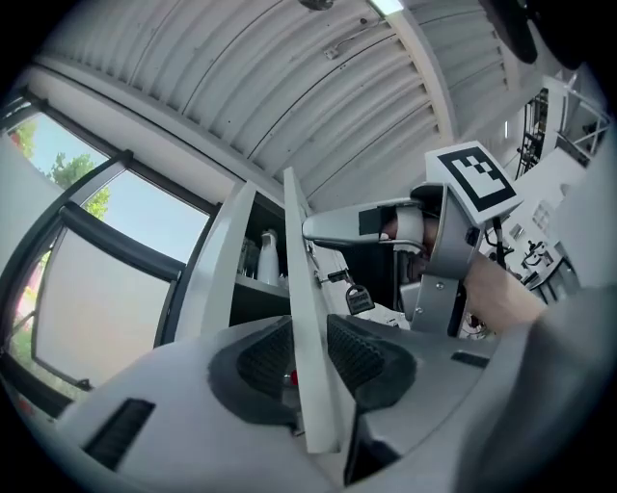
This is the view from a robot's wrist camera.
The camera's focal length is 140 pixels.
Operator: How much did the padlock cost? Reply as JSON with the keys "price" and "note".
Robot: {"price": null, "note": "The photo doesn't show what the padlock cost."}
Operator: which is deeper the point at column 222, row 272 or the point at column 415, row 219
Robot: The point at column 222, row 272.
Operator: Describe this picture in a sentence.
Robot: A fisheye view shows a gripper with dark ribbed fingers around the edge of an open cabinet door, with a person's hand in a similar marker-tagged device on the right and windows on the left.
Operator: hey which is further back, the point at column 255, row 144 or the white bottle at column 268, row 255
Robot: The point at column 255, row 144.
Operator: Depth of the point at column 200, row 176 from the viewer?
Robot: Roughly 90.6 centimetres.
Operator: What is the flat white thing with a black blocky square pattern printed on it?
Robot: It is a fiducial marker, a printed tag that cameras can track.
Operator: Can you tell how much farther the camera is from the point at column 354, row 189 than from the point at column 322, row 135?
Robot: Roughly 45.2 centimetres.
